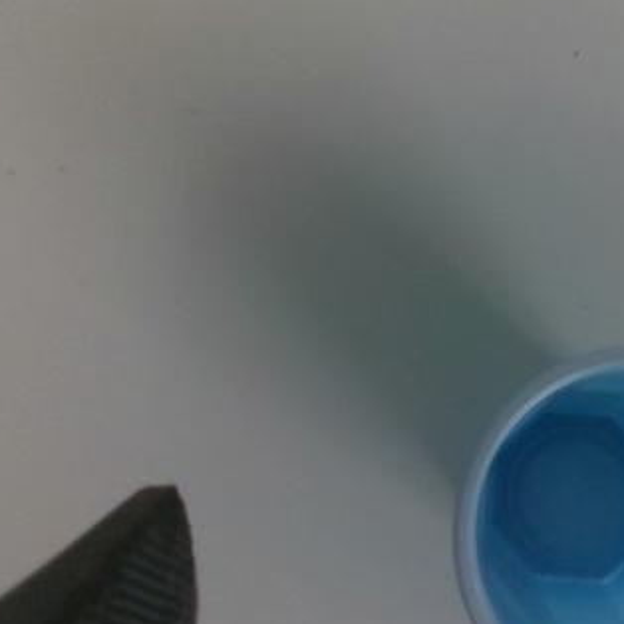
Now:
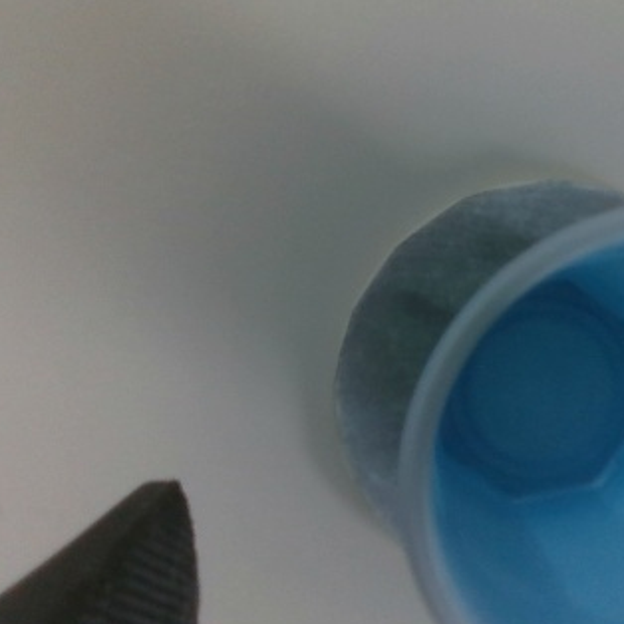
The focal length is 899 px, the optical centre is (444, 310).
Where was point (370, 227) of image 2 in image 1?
out of view
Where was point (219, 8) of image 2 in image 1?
out of view
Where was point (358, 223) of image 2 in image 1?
out of view
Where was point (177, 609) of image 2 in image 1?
on the gripper
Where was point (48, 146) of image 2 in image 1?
out of view
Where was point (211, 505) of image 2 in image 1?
out of view
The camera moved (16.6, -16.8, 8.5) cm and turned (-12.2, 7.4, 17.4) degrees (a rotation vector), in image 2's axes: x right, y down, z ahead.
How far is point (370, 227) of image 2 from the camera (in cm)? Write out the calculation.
Match in image 1: out of view, so can't triangulate
Depth ~ 18.8 cm
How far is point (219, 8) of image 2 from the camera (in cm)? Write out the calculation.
Match in image 1: out of view, so can't triangulate
Depth ~ 18.3 cm
